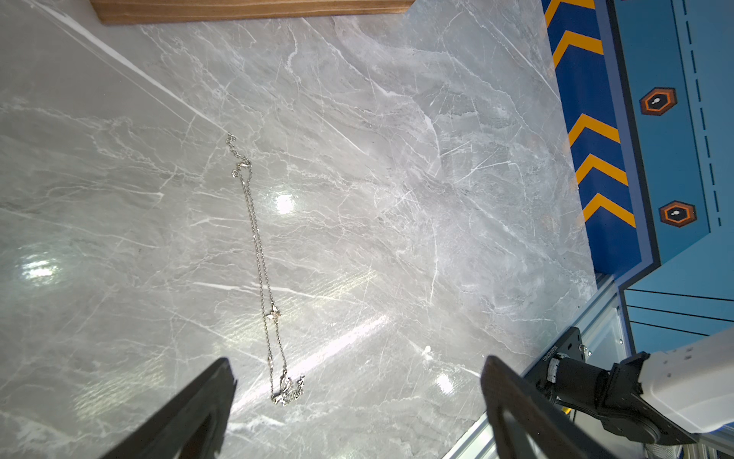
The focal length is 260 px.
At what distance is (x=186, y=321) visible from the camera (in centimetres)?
19.2

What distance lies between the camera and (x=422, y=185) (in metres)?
0.315

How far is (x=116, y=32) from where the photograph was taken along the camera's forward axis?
18.3 centimetres

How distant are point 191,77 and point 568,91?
0.709 meters

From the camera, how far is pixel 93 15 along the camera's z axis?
0.583ft

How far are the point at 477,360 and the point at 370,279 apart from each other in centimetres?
20.0

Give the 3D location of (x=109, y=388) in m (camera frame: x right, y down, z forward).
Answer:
(-0.165, 0.102, 0.170)

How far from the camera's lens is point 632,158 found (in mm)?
504

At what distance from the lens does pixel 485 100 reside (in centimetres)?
38.7

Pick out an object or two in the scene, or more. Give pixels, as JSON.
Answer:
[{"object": "necklace", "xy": [259, 245]}]

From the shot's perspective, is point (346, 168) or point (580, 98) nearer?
point (346, 168)

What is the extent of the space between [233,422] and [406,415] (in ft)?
0.585

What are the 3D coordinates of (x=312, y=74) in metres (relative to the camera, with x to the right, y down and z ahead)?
(-0.046, -0.140, 0.254)

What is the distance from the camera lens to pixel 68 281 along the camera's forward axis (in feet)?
0.537

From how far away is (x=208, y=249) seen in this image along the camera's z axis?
202 mm

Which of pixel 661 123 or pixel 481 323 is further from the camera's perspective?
pixel 661 123

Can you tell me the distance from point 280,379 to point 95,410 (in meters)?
0.117

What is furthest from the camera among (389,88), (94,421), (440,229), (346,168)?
(440,229)
